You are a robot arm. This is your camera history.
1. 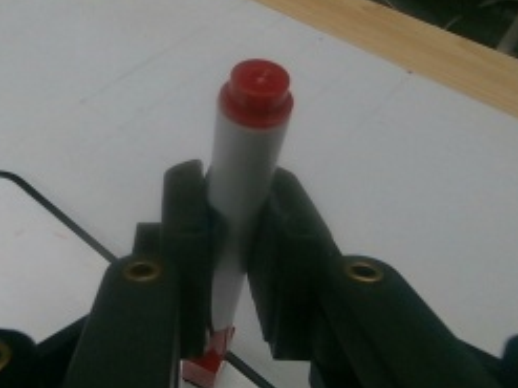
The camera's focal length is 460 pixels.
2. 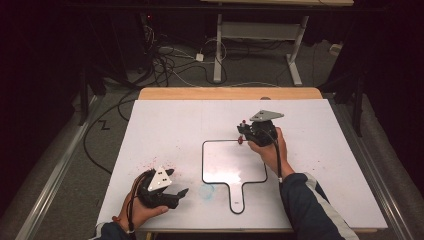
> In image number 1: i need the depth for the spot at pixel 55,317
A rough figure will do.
16 cm.
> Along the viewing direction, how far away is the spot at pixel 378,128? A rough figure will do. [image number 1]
25 cm.
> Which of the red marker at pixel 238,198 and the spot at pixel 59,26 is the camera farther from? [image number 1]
The spot at pixel 59,26.
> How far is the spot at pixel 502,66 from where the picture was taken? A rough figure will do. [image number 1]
34 cm.
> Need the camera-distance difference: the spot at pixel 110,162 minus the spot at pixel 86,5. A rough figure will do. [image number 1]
-8 cm.
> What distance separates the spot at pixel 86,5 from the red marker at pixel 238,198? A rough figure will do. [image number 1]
27 cm.
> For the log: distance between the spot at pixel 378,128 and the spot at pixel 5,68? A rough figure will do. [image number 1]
21 cm.
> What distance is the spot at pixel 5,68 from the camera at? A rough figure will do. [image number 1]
24 cm.
